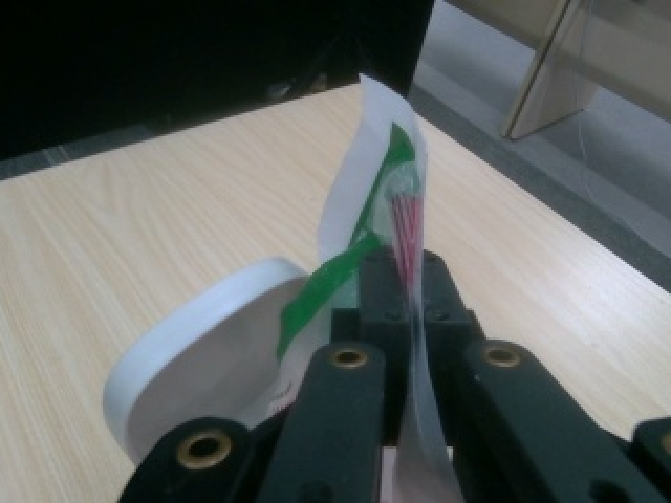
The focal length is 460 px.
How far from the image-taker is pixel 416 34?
1.321 meters

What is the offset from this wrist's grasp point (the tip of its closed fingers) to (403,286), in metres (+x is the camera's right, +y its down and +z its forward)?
(0.000, 0.000, -0.021)

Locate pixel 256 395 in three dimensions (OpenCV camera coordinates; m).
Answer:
(-0.030, 0.056, 0.178)

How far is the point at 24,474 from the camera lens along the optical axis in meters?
0.251

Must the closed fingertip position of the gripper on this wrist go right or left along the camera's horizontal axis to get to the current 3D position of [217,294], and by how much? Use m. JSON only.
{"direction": "left", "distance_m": 0.045}

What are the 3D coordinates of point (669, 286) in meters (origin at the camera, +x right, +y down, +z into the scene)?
(1.023, 0.106, 1.343)

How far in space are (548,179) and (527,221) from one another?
53.00 inches

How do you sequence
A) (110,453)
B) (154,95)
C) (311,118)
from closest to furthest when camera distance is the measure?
(110,453) < (311,118) < (154,95)

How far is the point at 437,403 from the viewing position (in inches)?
3.07

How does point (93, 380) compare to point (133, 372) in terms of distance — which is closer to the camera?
point (133, 372)

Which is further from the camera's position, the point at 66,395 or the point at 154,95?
the point at 154,95

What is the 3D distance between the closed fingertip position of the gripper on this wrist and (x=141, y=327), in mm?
255

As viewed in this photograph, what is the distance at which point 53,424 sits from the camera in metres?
0.270

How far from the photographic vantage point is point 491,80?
202.8 cm

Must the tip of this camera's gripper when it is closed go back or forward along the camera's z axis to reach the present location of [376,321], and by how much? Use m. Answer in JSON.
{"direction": "back", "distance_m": 0.032}

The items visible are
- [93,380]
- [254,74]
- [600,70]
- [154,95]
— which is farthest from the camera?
[600,70]

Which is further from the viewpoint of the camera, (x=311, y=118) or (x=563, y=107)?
(x=563, y=107)

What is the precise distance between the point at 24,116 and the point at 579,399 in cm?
90.2

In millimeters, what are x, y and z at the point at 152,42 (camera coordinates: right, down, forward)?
(-334, -381, 841)

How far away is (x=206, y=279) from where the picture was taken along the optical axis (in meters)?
0.349

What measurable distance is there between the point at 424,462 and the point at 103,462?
24.8cm

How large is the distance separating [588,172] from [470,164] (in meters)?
1.456

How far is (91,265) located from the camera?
0.346 metres

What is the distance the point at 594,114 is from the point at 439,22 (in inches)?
34.76

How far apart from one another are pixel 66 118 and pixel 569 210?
1458 millimetres

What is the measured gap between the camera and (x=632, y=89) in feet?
4.455

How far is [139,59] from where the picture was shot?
847 millimetres
